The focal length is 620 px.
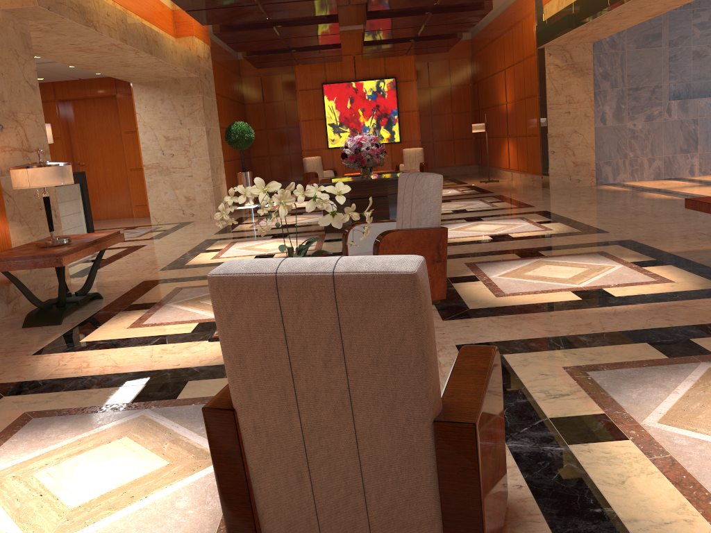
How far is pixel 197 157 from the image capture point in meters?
12.0

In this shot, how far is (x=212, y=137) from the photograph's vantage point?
12.4 meters

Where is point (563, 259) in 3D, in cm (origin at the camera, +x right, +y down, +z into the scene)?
(193, 17, 570)

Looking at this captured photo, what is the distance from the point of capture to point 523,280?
16.7 ft

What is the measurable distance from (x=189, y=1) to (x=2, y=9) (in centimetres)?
289

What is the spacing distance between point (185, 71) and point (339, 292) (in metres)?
10.5

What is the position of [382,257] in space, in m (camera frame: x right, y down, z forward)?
(0.06, 0.04, 1.43)

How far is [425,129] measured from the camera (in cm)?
1877

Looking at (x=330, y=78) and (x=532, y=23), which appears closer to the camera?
(x=532, y=23)

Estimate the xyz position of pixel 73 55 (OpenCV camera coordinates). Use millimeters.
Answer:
(-3860, -2546, 8415)

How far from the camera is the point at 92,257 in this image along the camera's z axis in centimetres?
842

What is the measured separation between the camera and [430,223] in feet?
14.8

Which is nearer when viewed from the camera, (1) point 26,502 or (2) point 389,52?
(1) point 26,502

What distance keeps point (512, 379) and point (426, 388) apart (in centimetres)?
179

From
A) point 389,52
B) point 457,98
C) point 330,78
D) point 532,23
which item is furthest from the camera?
point 457,98

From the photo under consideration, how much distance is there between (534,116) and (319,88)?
6.22 meters

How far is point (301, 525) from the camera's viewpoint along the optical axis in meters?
1.67

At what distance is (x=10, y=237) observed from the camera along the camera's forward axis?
18.3 feet

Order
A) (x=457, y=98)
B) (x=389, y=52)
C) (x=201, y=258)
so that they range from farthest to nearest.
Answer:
1. (x=457, y=98)
2. (x=389, y=52)
3. (x=201, y=258)

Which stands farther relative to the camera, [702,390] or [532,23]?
[532,23]

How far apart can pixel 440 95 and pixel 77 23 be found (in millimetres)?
13414

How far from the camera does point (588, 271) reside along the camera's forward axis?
17.0ft

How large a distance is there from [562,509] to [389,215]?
658cm
